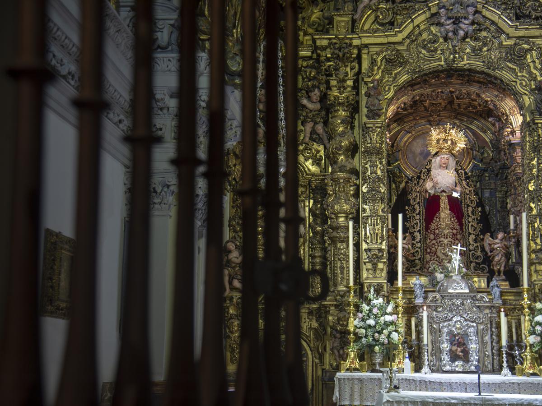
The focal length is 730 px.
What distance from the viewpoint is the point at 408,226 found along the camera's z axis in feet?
52.3

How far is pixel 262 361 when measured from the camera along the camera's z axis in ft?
6.06

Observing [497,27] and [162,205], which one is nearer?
[162,205]

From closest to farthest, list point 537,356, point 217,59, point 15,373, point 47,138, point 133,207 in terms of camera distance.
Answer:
point 15,373 → point 133,207 → point 217,59 → point 47,138 → point 537,356

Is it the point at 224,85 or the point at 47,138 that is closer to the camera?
the point at 224,85

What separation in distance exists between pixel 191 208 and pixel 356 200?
42.6ft

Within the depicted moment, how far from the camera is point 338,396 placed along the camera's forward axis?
12.5 meters

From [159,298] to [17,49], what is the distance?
7561mm

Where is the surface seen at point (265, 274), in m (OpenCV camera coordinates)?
(-0.01, 0.17, 1.71)

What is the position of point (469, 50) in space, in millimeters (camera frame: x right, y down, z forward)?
(4069, -3118, 14994)

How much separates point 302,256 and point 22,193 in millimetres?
13422

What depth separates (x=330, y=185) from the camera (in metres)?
14.6

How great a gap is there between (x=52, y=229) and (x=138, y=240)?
5352mm

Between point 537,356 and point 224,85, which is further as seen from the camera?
point 537,356

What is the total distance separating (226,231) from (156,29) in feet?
21.6

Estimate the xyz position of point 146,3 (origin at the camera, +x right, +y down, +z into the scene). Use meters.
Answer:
(-0.26, -0.41, 1.52)

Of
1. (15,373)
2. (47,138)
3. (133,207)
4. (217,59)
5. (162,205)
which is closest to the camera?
(15,373)

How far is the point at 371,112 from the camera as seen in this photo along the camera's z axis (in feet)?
48.7

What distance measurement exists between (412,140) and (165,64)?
31.2 ft

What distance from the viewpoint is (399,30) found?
49.8 ft

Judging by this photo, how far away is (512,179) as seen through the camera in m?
15.3

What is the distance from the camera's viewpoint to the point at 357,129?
14934 millimetres

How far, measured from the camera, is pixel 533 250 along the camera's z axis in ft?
45.7
